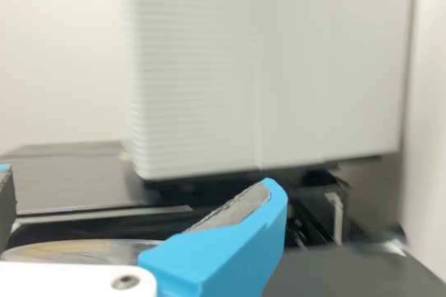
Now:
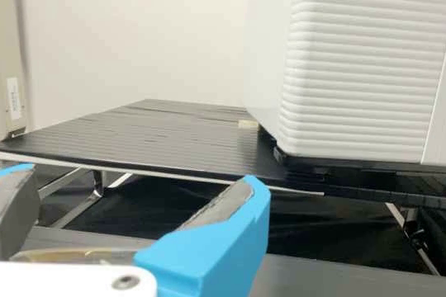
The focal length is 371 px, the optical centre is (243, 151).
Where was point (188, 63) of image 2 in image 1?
[67, 103]
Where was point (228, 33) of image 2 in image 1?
[104, 69]
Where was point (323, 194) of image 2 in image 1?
[189, 207]
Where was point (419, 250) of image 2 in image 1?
[296, 239]
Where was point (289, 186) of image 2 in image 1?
[159, 206]
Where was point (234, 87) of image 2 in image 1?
[120, 119]
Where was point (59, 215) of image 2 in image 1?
out of view
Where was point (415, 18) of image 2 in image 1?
[223, 55]
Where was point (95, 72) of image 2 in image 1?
out of view
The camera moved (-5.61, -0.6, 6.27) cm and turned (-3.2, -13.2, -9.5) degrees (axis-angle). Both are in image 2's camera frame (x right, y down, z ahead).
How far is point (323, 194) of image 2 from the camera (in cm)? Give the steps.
In image 1: (189, 207)
Lens distortion: small
With the camera's turn undone = (189, 207) rotated by (3.2, 13.2, 9.5) degrees = (268, 183)
Shift in x = 268 − 323 = -55 px
Pixels from centre = 268 − 243 = 25 px
Depth = (focal length × move right − pixels from centre × move ahead) ÷ shift = (371 × (-5.61) − 25 × 6.27) ÷ (-55) = (-2081.31 − 156.75) ÷ (-55) = -2238.06 ÷ (-55) = 40.7 cm
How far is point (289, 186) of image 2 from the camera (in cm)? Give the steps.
In image 1: (159, 206)
Lens distortion: small
With the camera's turn undone = (159, 206) rotated by (3.2, 13.2, 9.5) degrees = (240, 177)
Shift in x = 240 − 289 = -49 px
Pixels from centre = 240 − 243 = -3 px
Depth = (focal length × move right − pixels from centre × move ahead) ÷ shift = (371 × (-5.61) − (-3) × 6.27) ÷ (-49) = (-2081.31 − (-18.81)) ÷ (-49) = -2062.5 ÷ (-49) = 42.1 cm
